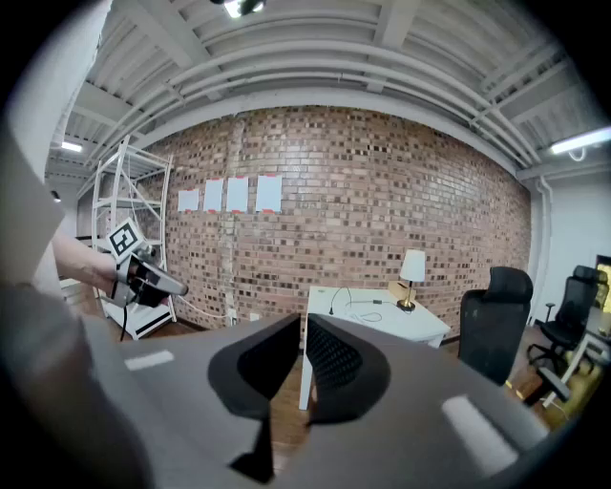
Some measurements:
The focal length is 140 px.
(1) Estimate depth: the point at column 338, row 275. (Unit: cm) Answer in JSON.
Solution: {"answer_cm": 113.5}
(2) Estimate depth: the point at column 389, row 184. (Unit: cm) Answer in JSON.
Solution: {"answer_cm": 104.1}
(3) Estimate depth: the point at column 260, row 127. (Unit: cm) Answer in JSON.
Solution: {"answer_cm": 106.7}
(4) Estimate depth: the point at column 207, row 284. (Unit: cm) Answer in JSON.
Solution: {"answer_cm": 122.9}
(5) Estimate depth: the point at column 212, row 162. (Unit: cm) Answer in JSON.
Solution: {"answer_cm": 111.9}
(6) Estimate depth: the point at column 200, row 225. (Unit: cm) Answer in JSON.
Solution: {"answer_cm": 118.1}
